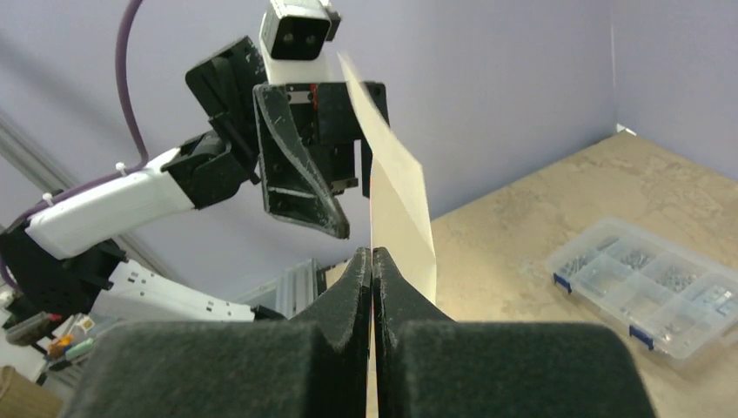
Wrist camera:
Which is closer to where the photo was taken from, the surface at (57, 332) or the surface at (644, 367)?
The surface at (644, 367)

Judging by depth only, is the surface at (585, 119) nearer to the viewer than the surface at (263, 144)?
No

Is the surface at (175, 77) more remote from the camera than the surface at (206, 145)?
Yes

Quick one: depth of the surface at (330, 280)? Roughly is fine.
81 centimetres

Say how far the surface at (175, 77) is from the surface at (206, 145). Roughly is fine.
34 centimetres

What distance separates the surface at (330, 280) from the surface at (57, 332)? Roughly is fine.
141 centimetres

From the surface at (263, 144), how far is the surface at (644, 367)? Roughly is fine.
49 centimetres

